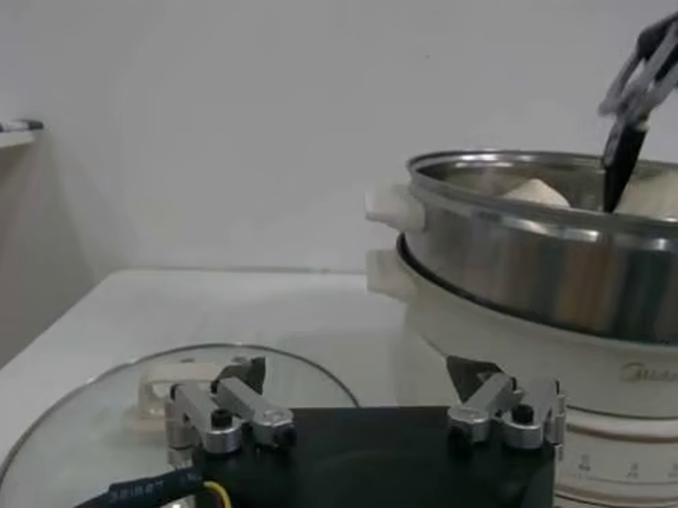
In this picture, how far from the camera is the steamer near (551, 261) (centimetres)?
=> 26.7 cm
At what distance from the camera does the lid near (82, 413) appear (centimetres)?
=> 40.0 cm
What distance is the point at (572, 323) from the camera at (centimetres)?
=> 27.2 cm
